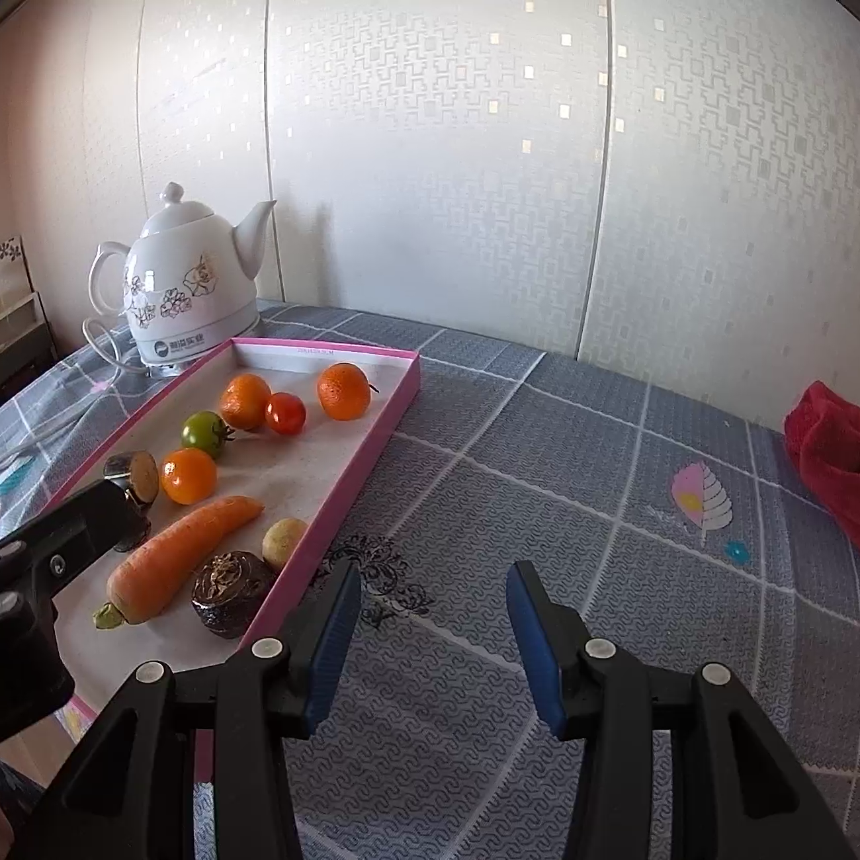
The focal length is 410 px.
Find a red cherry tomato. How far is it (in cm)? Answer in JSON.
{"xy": [284, 413], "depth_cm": 25.6}
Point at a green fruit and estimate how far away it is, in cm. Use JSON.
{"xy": [204, 431], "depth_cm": 23.3}
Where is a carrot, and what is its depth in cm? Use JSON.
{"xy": [141, 586], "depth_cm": 14.7}
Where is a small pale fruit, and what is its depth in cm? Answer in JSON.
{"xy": [281, 538], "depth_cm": 17.7}
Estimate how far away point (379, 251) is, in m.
0.398
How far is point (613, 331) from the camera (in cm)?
33.6
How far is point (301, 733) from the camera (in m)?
0.061
